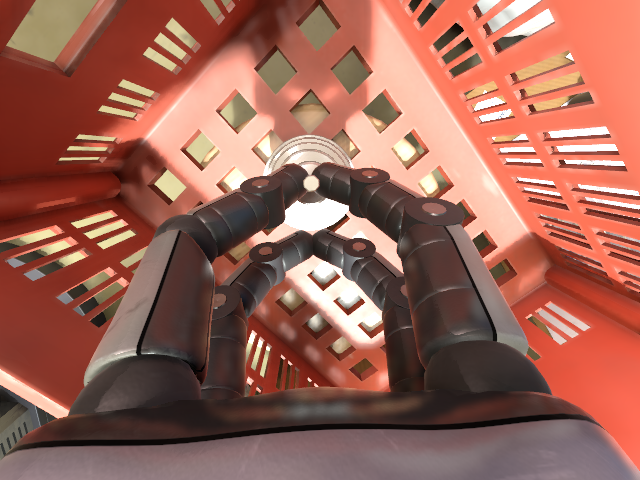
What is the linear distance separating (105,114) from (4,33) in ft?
0.262

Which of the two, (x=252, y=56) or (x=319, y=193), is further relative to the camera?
(x=252, y=56)

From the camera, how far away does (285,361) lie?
0.918 feet

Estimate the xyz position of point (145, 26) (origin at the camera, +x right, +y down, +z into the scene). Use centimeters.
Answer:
(-9.7, -11.8, 14.5)

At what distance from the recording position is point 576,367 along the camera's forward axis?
216 mm

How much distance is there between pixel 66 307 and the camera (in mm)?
152

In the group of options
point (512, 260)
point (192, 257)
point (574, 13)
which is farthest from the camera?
point (512, 260)

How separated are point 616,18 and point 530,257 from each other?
0.776ft

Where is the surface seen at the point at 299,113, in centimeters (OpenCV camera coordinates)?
(-1.9, -11.6, 24.1)

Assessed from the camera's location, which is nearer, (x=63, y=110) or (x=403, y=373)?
(x=403, y=373)

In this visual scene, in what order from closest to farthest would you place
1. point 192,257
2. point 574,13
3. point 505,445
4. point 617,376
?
1. point 505,445
2. point 192,257
3. point 574,13
4. point 617,376

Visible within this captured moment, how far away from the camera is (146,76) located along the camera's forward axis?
17.6 centimetres

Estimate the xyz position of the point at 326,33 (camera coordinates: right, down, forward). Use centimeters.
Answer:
(1.3, -39.9, 50.6)

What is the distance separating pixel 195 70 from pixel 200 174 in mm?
84

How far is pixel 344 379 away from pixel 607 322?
259mm

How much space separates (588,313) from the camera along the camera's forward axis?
238 millimetres

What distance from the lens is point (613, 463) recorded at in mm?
28

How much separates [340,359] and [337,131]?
0.256 meters

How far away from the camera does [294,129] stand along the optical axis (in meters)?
0.234

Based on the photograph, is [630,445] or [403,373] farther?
[630,445]

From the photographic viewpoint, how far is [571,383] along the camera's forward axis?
0.691 feet

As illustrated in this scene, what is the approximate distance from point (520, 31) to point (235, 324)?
0.595m

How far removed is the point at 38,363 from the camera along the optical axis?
0.127 m
